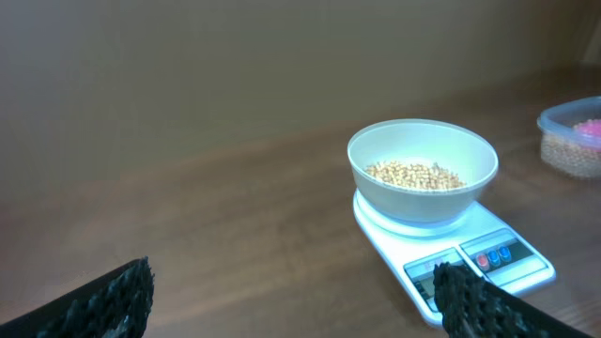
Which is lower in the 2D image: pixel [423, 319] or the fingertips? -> In the 2D image, pixel [423, 319] appears lower than the fingertips.
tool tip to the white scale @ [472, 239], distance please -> Straight-line range from the fingertips to the white scale @ [472, 239]: 12.6 inches.
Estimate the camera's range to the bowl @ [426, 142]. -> The distance from the camera to the bowl @ [426, 142] is 16.8 inches.
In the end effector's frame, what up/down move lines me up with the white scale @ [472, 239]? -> For the arm to point straight at the white scale @ [472, 239], its up/down shift in the gripper's own frame is 5.9 inches down.
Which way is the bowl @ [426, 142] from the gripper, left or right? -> To center on the bowl @ [426, 142], the arm must translate right.
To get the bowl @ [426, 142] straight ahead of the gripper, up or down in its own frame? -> In the gripper frame, pointing straight at the bowl @ [426, 142] requires the gripper to move down.
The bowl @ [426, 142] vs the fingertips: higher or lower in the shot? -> In the shot, the bowl @ [426, 142] appears higher than the fingertips.
